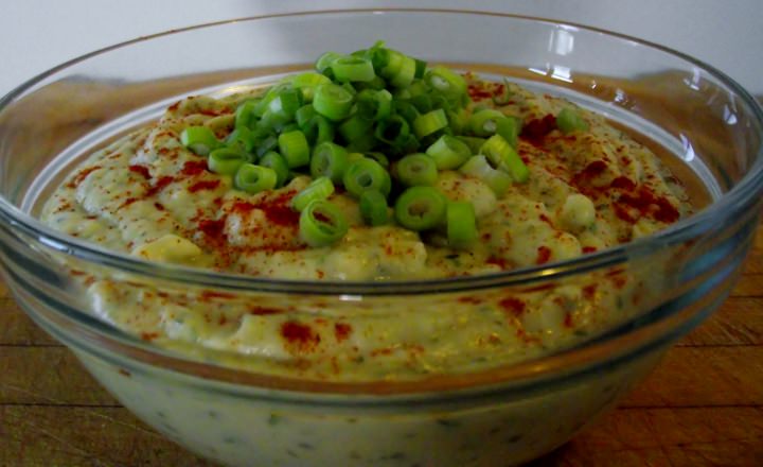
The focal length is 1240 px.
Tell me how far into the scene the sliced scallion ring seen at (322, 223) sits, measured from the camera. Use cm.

24.7 centimeters

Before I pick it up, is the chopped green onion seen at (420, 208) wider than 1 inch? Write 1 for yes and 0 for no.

0

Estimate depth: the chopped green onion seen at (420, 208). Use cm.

25.5 centimeters

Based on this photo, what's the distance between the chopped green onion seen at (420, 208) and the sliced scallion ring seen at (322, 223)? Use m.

0.021 meters

